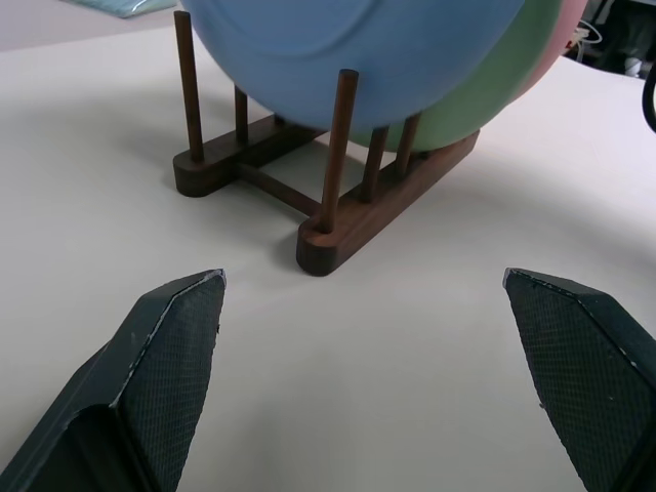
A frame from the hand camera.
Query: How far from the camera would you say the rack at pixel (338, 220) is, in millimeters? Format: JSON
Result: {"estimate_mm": 209}
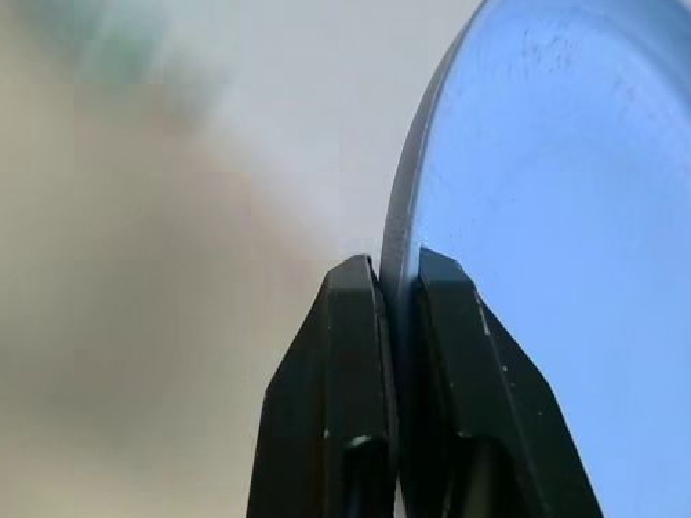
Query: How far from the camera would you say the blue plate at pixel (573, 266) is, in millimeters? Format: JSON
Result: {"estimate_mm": 145}
